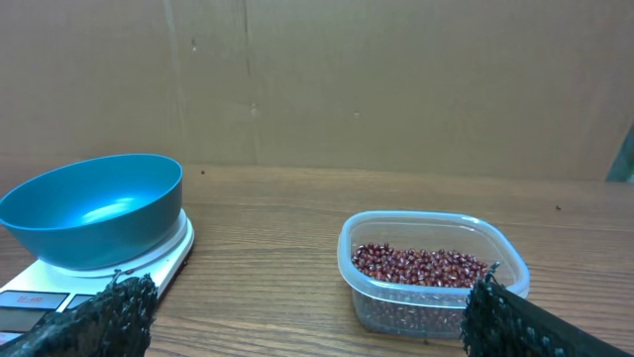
[INFO] distance from fingertips to the blue bowl at (93, 191): 410 mm
[INFO] gap fingertips the white scale at (50, 289): 346 mm
